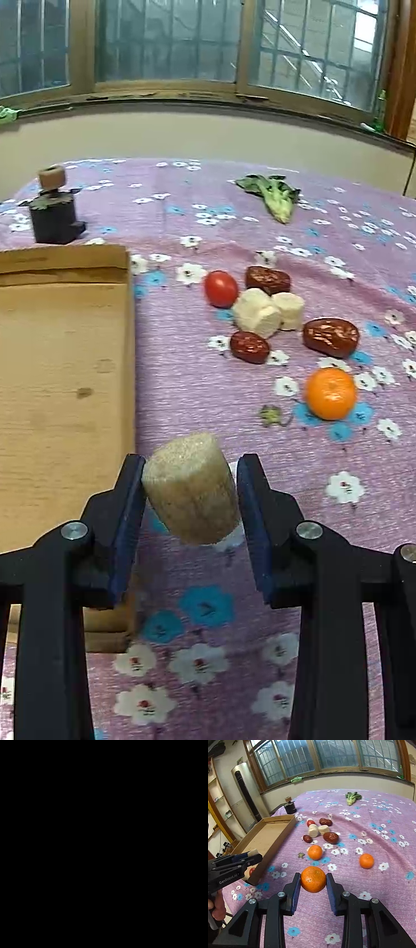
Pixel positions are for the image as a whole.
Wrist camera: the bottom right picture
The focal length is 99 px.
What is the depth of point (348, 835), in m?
0.270
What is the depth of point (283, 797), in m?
1.622
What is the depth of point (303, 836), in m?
0.299
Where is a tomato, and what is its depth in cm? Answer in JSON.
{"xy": [311, 822], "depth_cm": 32.7}
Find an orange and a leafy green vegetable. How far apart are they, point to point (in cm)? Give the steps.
Orange: at (313, 879), depth ~ 10.7 cm
Leafy green vegetable: at (352, 797), depth ~ 41.8 cm
Offset in the image plane ~ 36.2 cm
Depth offset = 41.8 - 10.7 = 31.1 cm
Straight-line distance = sqrt(offset in the image plane**2 + depth offset**2) = sqrt(36.2**2 + 31.1**2) = 47.7 cm
